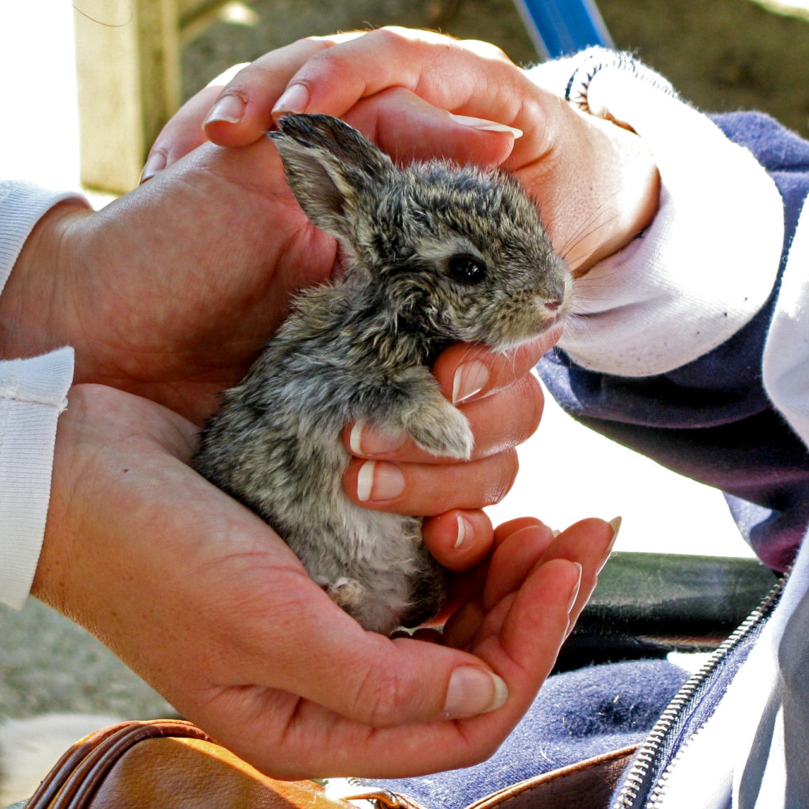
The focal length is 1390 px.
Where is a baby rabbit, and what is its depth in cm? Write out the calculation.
Position in the image: (377, 354)
Edges: (312, 576), (433, 164)
Span in the image = sqrt((433 - 312)**2 + (576 - 164)**2) = 429 px
Real span ~ 10.5 cm
Depth = focal length * real span / span in the image = 1390 * 10.5 / 429 = 34.0 cm
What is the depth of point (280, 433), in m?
0.338
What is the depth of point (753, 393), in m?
0.410
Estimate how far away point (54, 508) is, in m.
0.321
